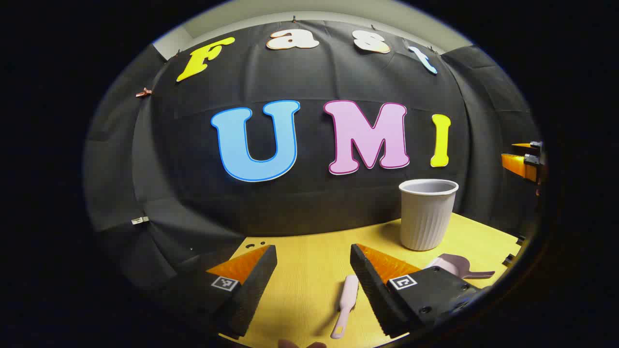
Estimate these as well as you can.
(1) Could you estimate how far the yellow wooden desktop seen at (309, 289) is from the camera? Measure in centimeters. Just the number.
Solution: 28.4
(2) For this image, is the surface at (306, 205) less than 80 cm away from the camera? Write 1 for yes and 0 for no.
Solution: 1
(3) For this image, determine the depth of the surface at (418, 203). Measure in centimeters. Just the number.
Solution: 32.4
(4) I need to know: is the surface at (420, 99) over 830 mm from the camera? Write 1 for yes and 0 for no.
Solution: 0
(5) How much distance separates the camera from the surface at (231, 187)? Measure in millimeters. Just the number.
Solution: 451
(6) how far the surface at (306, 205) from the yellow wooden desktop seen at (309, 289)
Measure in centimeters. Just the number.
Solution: 30.1
